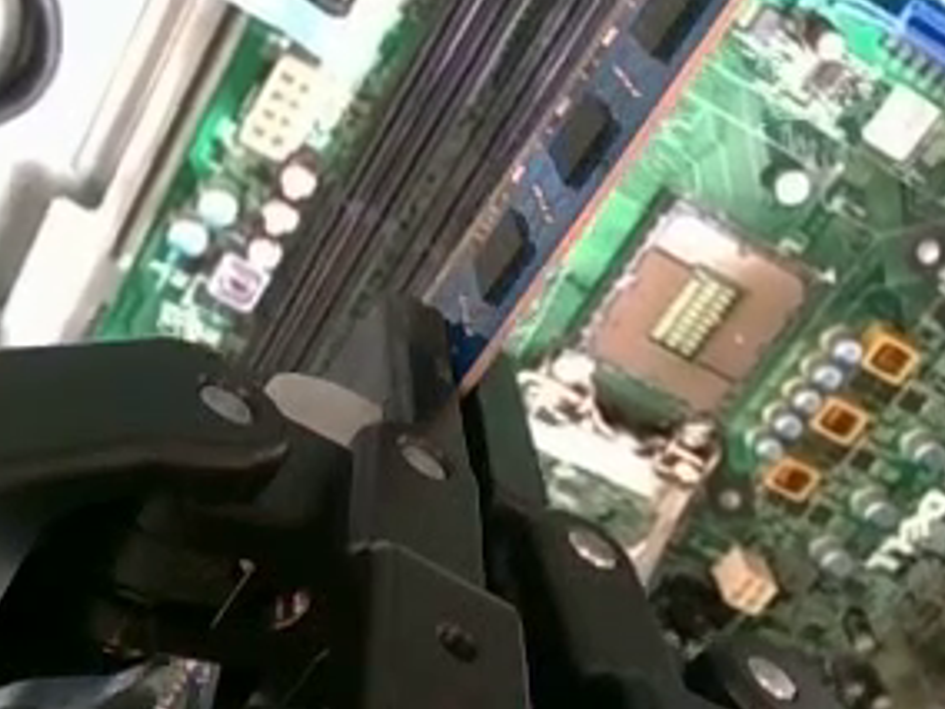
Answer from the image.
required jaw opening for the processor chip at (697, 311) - 1.5 inches
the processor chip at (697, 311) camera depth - 11.8 inches
